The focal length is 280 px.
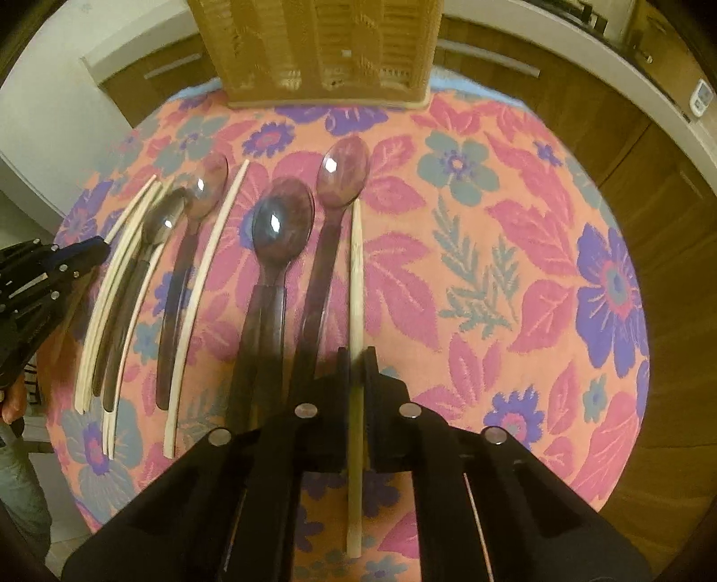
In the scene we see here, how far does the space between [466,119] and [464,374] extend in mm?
197

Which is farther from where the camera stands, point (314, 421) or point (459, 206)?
point (459, 206)

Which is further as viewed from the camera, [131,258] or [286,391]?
[131,258]

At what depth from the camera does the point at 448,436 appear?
67 millimetres

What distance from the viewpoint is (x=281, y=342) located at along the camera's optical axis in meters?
0.134

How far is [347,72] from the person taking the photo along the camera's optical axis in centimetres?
15.9

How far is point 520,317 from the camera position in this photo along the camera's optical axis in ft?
0.445

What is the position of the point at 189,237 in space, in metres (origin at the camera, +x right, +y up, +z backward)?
(-0.108, 0.035, -0.151)

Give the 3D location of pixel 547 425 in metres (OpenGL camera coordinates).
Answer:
(0.109, -0.077, -0.116)

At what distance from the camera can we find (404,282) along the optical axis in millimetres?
143

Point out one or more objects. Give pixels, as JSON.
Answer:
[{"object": "basket", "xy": [313, 49]}]

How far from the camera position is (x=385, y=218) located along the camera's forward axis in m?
0.155

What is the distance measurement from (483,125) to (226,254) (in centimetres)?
22.0

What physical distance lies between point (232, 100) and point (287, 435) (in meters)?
0.269

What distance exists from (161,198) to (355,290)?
16.9 cm

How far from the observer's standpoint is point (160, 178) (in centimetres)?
17.4

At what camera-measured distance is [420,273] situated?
14.4 cm

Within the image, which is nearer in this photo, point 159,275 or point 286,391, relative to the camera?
point 286,391
